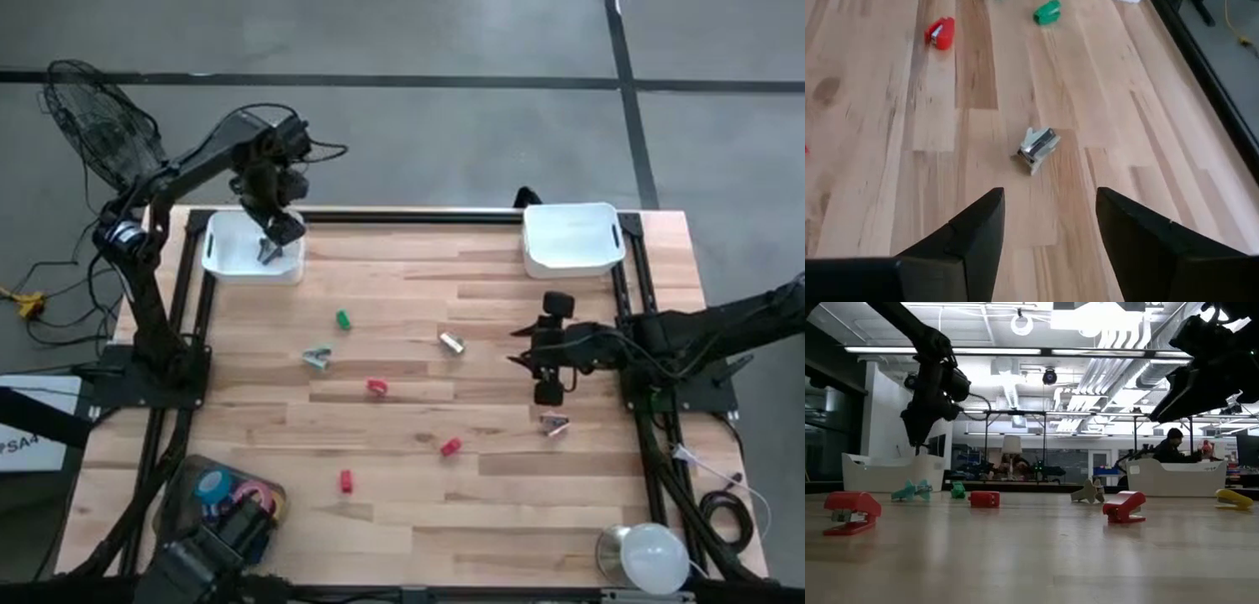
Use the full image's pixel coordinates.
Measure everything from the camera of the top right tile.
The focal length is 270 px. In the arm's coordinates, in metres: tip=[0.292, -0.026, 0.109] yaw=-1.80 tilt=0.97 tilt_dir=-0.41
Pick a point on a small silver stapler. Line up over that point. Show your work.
Small silver stapler: at (1036, 148)
Going straight down, the gripper lands at: (1003, 261)
Gap right in the image ≈ 0.021 m
Gap up in the image ≈ 0.091 m
Image right, in the arm's axes = (cos(yaw), sin(yaw)) = (cos(-1.80), sin(-1.80)) = (-0.227, -0.974)
Image up, in the arm's axes = (-sin(yaw), cos(yaw)) = (0.974, -0.227)
Move = gap right * image right + gap up * image up = 0.021 * (-0.227, -0.974) + 0.091 * (0.974, -0.227) = (0.084, -0.041) m
Goal = tip + move = (0.292, -0.026) + (0.084, -0.041) = (0.376, -0.067) m
Distance to move = sqrt(0.084^2 + (-0.041)^2) = 0.093 m
Lined up to begin with (within 0.02 m)? 0.093 >= 0.02, so no
